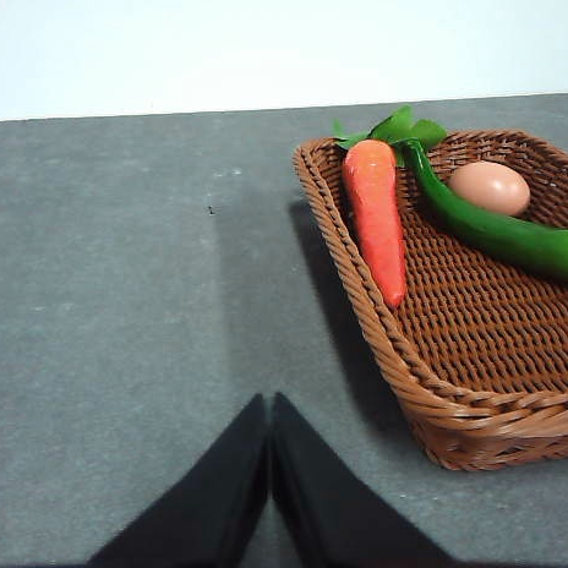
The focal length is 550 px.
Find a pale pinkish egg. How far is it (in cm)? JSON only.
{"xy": [490, 187], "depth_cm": 40.7}
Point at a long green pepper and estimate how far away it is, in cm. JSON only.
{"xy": [506, 236], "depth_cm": 36.4}
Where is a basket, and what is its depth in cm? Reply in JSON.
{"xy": [506, 409], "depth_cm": 19.8}
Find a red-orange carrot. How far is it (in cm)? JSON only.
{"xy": [376, 213], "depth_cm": 36.5}
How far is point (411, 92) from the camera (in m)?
0.741
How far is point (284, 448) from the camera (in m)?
0.095
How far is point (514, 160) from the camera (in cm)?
44.6
